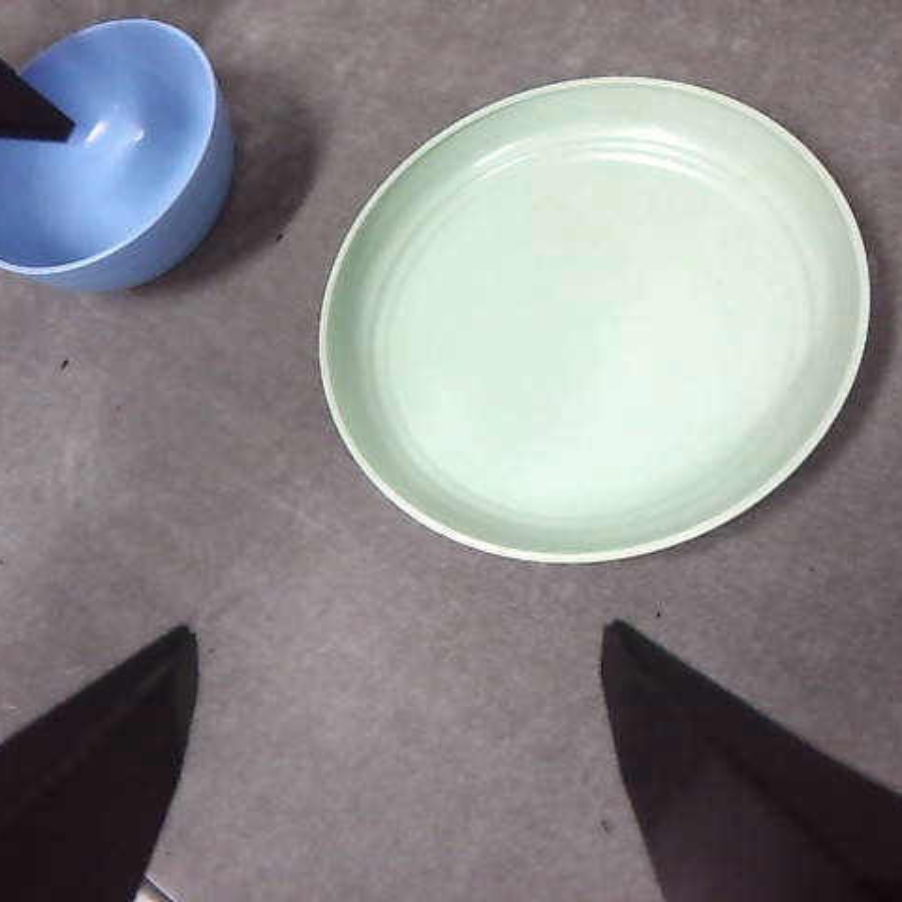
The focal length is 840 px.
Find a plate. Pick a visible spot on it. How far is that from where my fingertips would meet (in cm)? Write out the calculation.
Where the fingertips would meet: at (403, 651), depth ≈ 12.3 cm
Plate: at (598, 311), depth ≈ 34.0 cm
Ahead = object depth - fingertip depth = 34.0 - 12.3 = 21.7 cm
Right of the fingertips ≈ 8.0 cm
Down from the fingertips ≈ -8.5 cm
Distance = sqrt(ahead^2 + right^2 + down^2) = sqrt(21.7^2 + 8.0^2 + (-8.5)^2) = 24.6 cm
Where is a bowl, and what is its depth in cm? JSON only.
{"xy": [102, 158], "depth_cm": 43.8}
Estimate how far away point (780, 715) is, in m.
0.28
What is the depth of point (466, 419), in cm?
34.0
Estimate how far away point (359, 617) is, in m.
0.33
